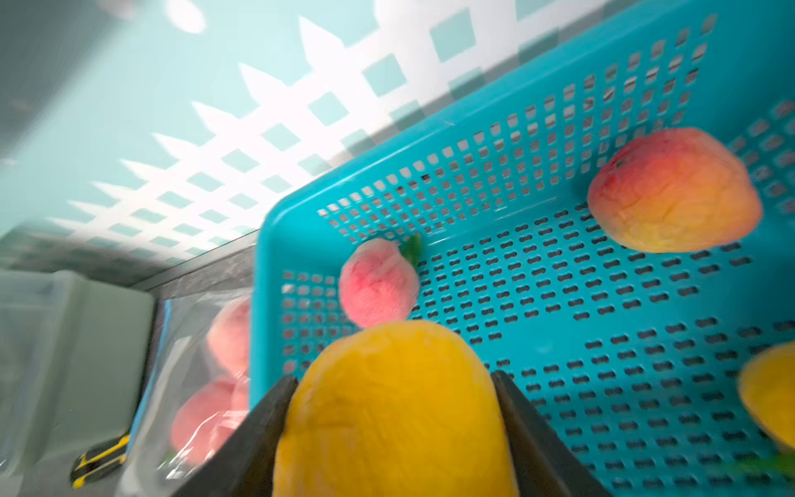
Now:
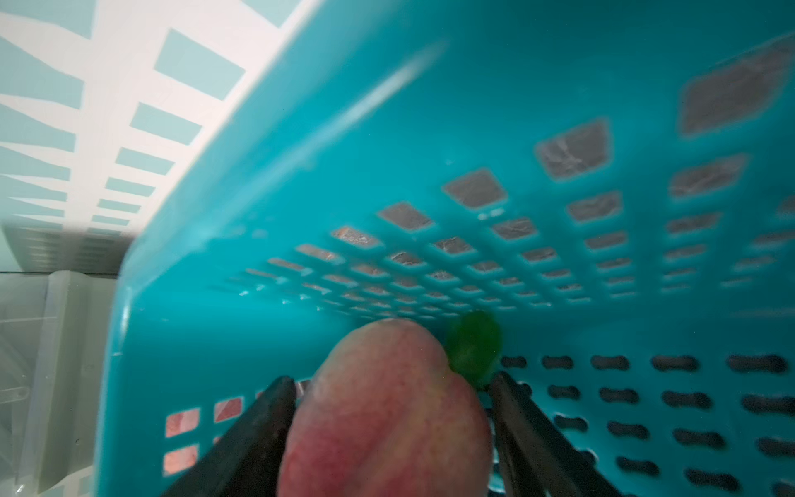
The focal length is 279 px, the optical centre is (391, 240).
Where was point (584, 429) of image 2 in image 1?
[446, 278]
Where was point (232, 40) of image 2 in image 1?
[300, 128]
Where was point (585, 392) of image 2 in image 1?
[446, 266]
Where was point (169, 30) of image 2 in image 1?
[274, 120]
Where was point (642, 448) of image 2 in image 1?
[462, 278]
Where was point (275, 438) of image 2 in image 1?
on the gripper
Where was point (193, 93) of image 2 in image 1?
[265, 146]
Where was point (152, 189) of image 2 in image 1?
[187, 203]
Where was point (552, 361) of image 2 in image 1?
[436, 259]
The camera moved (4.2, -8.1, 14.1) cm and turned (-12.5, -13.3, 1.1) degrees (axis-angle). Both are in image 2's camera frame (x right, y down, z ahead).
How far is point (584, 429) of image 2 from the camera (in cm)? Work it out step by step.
In image 1: (446, 278)
Lens distortion: small, but non-square pixels can throw off triangulation
Depth by eye ≈ 9.2 cm
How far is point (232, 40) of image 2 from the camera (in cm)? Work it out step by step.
In image 1: (300, 128)
Lens distortion: small, but non-square pixels can throw off triangulation
Depth by eye ≈ 12.7 cm
